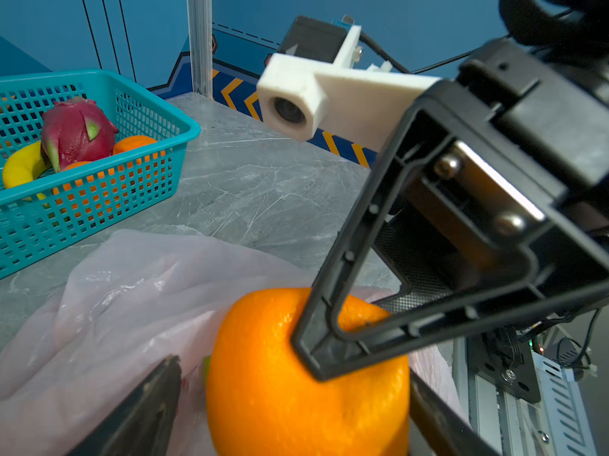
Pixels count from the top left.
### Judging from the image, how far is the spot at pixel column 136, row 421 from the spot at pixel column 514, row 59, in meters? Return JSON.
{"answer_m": 0.137}

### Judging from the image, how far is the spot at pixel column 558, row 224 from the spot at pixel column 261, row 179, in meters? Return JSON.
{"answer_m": 0.435}

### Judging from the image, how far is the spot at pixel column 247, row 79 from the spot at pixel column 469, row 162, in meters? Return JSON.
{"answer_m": 0.741}

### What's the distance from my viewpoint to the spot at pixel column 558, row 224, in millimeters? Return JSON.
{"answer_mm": 67}

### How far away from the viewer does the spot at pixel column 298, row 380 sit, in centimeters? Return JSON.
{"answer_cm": 7.4}

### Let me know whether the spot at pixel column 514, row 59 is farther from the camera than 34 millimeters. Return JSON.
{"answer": true}

